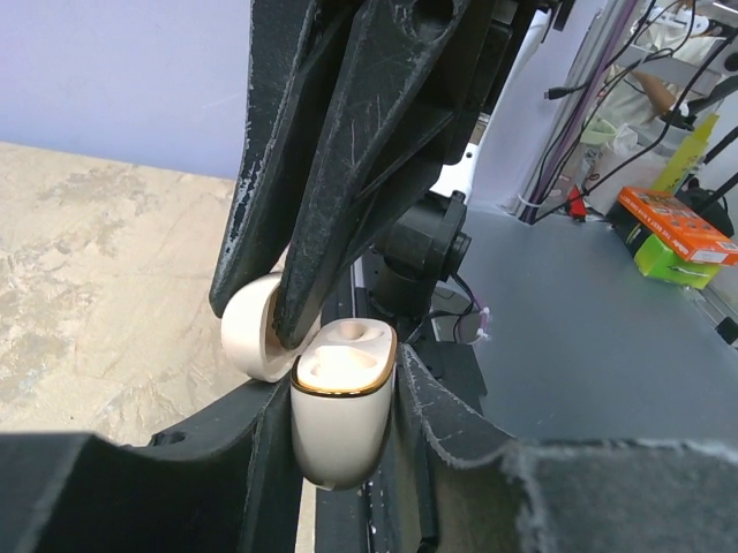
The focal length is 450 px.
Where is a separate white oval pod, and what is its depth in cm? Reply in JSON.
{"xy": [341, 379], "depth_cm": 10.3}
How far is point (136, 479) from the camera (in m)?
0.04
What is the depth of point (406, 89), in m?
0.09
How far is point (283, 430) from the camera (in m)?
0.09
